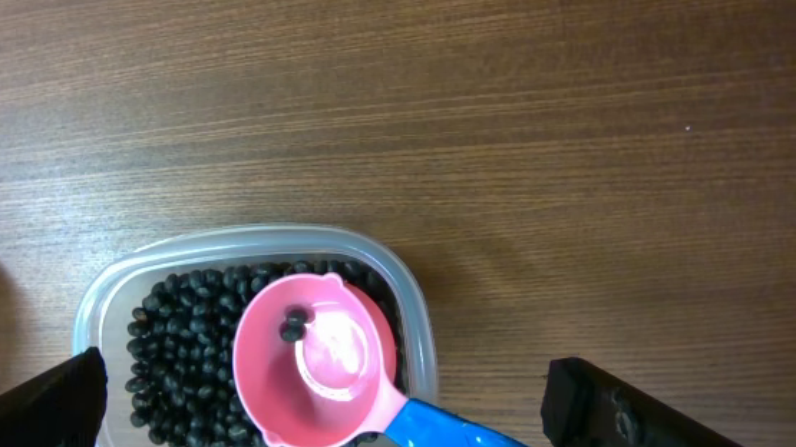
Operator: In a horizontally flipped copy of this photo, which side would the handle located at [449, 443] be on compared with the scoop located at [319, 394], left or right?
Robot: left
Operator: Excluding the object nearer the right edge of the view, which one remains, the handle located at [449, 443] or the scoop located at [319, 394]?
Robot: the scoop
